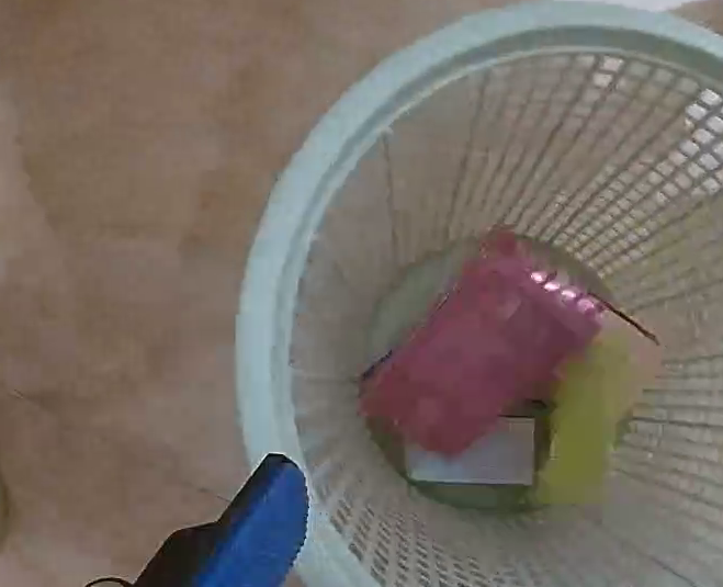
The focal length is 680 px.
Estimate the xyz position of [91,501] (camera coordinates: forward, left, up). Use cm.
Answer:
(39.8, 18.1, -12.9)

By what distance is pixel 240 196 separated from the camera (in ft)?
1.392

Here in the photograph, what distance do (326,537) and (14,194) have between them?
357mm

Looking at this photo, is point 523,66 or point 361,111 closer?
point 361,111

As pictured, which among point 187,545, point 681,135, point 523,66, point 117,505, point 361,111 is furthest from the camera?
point 117,505

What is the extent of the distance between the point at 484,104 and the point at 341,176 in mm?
76

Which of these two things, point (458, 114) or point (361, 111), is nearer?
point (361, 111)

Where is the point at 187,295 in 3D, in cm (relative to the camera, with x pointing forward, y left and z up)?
(41.5, 11.1, -0.1)

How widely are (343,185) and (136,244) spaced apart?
25.2 cm

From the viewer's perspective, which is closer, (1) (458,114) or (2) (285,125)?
(1) (458,114)

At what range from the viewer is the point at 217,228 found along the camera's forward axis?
421 mm

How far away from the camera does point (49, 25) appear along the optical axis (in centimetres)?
43.5

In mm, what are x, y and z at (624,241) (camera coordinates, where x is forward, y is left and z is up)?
(346, -142, 28)

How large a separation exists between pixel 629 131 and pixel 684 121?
2.6 centimetres

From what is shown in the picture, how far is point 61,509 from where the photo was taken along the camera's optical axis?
1.302 feet

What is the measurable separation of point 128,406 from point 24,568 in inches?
5.66

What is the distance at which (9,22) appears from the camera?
1.427 ft

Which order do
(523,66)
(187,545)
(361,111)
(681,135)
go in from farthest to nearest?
1. (681,135)
2. (523,66)
3. (361,111)
4. (187,545)

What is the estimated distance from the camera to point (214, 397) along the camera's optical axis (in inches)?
16.06

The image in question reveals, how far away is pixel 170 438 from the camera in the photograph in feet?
1.325

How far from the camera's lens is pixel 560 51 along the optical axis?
22.3 cm

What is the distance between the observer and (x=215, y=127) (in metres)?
0.430

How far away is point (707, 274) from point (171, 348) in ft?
1.027
